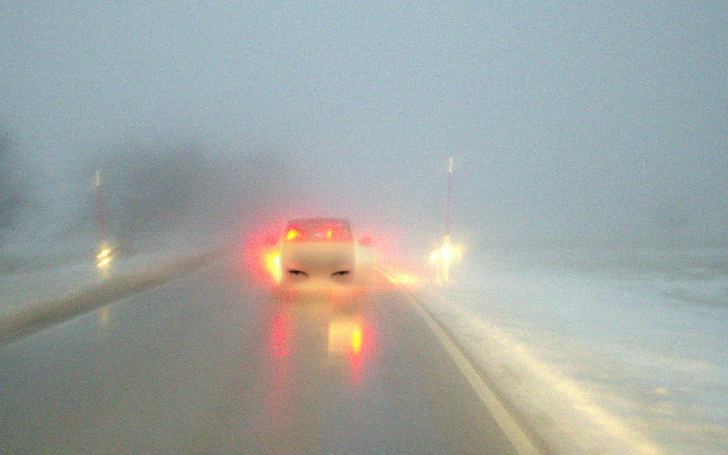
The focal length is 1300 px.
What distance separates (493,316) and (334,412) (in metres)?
7.75

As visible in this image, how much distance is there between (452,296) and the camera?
21768mm

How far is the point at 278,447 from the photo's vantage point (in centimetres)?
821

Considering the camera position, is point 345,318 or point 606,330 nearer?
point 606,330

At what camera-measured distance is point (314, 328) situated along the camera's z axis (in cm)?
2159

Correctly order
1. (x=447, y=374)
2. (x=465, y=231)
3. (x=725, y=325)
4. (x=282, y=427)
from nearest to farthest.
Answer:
(x=282, y=427)
(x=447, y=374)
(x=725, y=325)
(x=465, y=231)

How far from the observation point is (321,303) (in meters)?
21.5

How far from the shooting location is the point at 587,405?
997cm

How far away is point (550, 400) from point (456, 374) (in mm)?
1688

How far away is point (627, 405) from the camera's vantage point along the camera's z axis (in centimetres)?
965

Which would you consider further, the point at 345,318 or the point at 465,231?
the point at 465,231

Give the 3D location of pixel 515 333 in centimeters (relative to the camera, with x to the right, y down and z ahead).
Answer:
(176, 125, 1483)

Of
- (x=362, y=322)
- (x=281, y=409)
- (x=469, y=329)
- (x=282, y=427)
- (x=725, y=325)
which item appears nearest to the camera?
(x=282, y=427)

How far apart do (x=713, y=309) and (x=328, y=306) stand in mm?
6273

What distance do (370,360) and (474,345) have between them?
7.59 m

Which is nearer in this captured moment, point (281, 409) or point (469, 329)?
point (281, 409)

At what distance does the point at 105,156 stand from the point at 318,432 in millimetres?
17420

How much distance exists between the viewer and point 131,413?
956 centimetres

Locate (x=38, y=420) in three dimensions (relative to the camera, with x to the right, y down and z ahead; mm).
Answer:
(-2280, 1385, 9175)

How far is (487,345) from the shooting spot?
46.9 ft

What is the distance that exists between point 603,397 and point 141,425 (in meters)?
3.59

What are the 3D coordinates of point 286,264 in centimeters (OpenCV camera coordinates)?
(-126, 68, 2169)

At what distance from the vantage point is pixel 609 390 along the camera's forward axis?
10.4m
